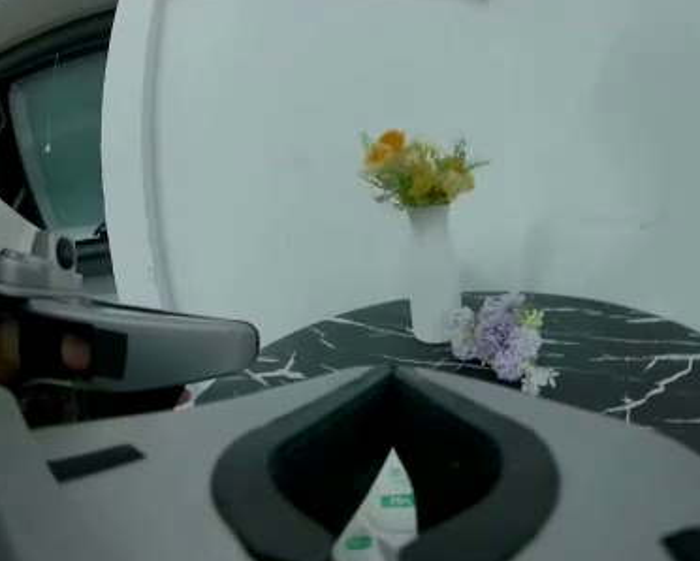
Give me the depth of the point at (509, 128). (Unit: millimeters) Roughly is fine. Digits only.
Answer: 670
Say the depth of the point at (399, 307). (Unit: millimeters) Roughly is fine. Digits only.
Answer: 680
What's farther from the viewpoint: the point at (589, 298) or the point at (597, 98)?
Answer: point at (589, 298)
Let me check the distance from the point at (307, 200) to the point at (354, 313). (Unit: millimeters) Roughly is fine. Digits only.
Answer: 291
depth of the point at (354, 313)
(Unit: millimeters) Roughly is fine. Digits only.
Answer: 694
